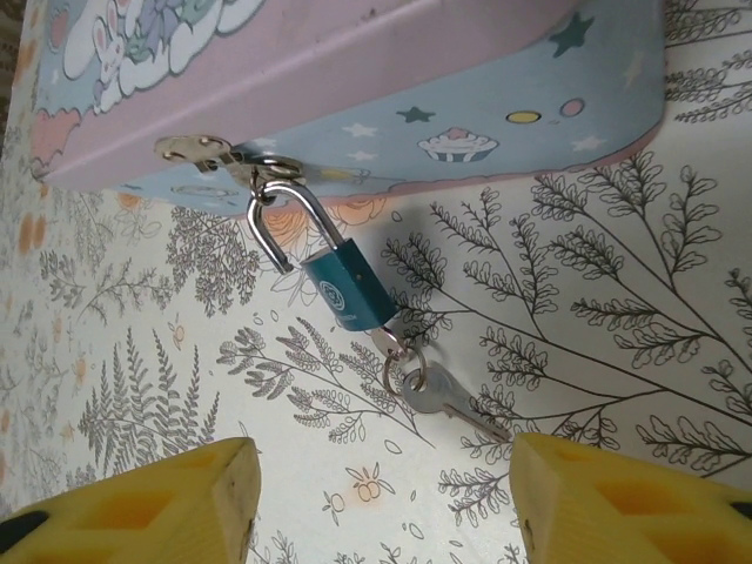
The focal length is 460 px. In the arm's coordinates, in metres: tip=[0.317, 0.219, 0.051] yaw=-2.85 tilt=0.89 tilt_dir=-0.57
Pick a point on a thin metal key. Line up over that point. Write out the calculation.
Thin metal key: at (442, 394)
Going straight down, the gripper lands at: (473, 435)
Gap right in the image ≈ -0.009 m
Gap up in the image ≈ 0.011 m
Image right, in the arm's axes = (cos(yaw), sin(yaw)) = (cos(-2.85), sin(-2.85)) = (-0.958, -0.287)
Image up, in the arm's axes = (-sin(yaw), cos(yaw)) = (0.287, -0.958)
Move = gap right · image right + gap up · image up = -0.009 · (-0.958, -0.287) + 0.011 · (0.287, -0.958) = (0.012, -0.008) m
Goal = tip + move = (0.317, 0.219) + (0.012, -0.008) = (0.329, 0.211) m
Length of the move = √(0.012² + (-0.008)²) = 0.014 m
Lined up already (within 0.02 m)? 0.014 < 0.02, so yes
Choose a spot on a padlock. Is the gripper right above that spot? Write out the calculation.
Padlock: at (343, 276)
Going straight down, the gripper lands at: (473, 435)
Gap right in the image ≈ -0.021 m
Gap up in the image ≈ 0.042 m
Image right, in the arm's axes = (cos(yaw), sin(yaw)) = (cos(-2.85), sin(-2.85)) = (-0.958, -0.287)
Image up, in the arm's axes = (-sin(yaw), cos(yaw)) = (0.287, -0.958)
Move = gap right · image right + gap up · image up = -0.021 · (-0.958, -0.287) + 0.042 · (0.287, -0.958) = (0.032, -0.034) m
Goal = tip + move = (0.317, 0.219) + (0.032, -0.034) = (0.349, 0.185) m
Length of the move = √(0.032² + (-0.034)²) = 0.047 m
Lined up (within 0.02 m)? 0.047 ≥ 0.02, so no
